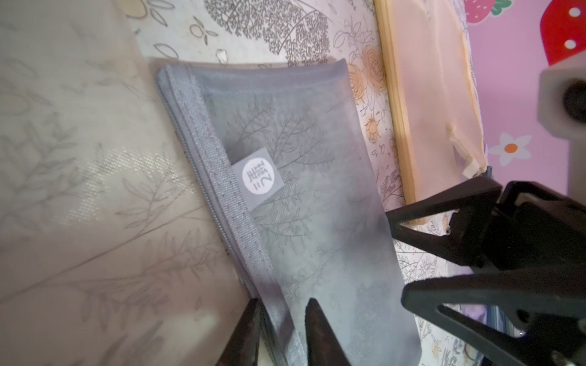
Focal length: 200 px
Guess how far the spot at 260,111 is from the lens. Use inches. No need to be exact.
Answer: Close to 4 inches.
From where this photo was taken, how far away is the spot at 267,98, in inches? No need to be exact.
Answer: Its depth is about 4 inches.
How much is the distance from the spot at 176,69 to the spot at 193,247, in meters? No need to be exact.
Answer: About 0.07 meters, straight-line.
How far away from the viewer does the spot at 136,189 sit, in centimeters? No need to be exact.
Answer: The depth is 8 centimeters.
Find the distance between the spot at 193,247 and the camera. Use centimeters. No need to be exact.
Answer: Roughly 9 centimeters.
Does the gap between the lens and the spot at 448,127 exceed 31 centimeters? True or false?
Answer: False.
